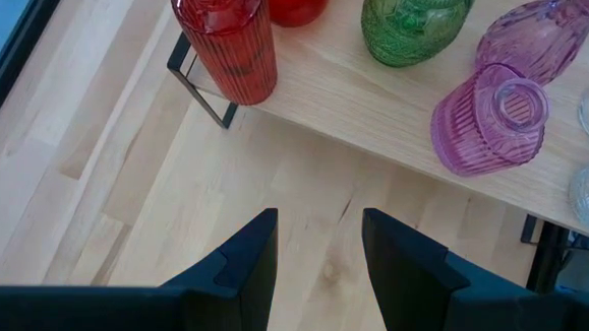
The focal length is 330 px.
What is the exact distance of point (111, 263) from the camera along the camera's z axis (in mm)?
402

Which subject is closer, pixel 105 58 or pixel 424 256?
pixel 424 256

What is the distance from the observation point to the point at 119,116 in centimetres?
43.1

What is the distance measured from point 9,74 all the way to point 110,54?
0.136 metres

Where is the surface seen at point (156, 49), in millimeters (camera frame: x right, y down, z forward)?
(-191, -160, 446)

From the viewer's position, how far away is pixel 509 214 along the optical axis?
0.413m

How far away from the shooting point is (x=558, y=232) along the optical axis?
0.391 meters

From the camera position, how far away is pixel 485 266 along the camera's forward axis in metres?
0.404

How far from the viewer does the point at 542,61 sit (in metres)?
0.220

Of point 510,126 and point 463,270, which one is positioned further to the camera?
point 510,126

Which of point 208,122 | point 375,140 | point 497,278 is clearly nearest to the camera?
point 497,278

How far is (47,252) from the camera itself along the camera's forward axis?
0.405 metres

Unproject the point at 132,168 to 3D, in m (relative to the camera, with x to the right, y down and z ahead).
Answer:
(-0.210, 0.003, 0.420)

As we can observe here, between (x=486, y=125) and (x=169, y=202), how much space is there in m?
0.355

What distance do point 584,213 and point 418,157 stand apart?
0.132 metres

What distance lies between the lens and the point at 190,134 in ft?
1.401

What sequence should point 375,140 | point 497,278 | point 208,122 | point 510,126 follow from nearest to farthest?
point 497,278, point 510,126, point 375,140, point 208,122

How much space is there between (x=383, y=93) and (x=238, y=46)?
0.478 ft

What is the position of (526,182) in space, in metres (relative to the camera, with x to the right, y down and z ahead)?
(0.188, 0.014, 0.269)

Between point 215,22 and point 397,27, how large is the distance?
12.6 cm

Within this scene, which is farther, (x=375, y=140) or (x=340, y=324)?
(x=340, y=324)

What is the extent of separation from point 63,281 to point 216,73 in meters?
0.361

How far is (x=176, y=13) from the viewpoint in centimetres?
16.5
